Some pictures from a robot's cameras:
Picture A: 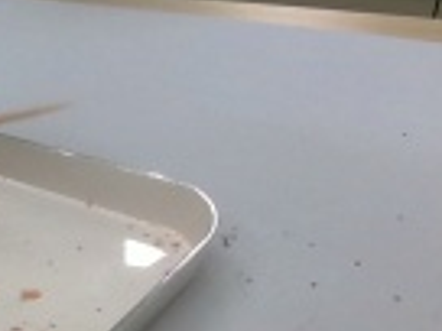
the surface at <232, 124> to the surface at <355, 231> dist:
4 inches
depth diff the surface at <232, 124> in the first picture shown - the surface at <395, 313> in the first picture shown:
5 inches
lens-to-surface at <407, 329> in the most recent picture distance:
9 inches
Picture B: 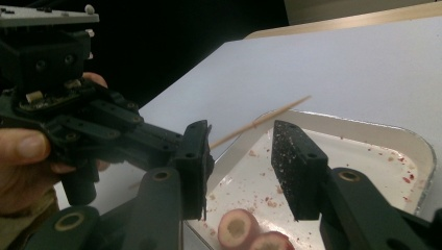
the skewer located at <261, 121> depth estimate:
10 inches
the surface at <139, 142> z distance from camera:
5 inches
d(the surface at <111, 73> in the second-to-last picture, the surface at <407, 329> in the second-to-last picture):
10 inches
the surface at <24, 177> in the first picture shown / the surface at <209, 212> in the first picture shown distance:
4 inches
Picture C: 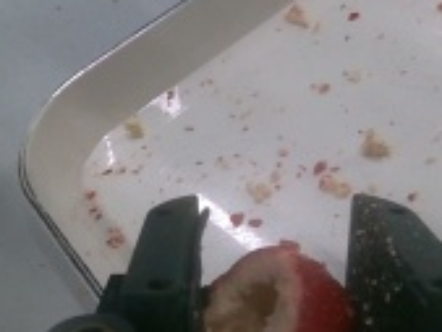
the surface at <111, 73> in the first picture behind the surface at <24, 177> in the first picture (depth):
5 inches
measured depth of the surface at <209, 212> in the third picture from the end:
10 inches
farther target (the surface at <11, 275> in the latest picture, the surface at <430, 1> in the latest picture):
The surface at <430, 1> in the latest picture
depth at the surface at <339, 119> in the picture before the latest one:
8 inches
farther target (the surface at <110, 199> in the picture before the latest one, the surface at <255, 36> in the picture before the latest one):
The surface at <255, 36> in the picture before the latest one
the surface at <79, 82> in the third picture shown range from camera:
6 inches
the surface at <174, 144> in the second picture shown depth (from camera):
5 inches
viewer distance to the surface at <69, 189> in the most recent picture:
6 inches
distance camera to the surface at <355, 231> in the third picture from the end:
10 inches
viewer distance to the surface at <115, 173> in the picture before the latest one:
13 inches
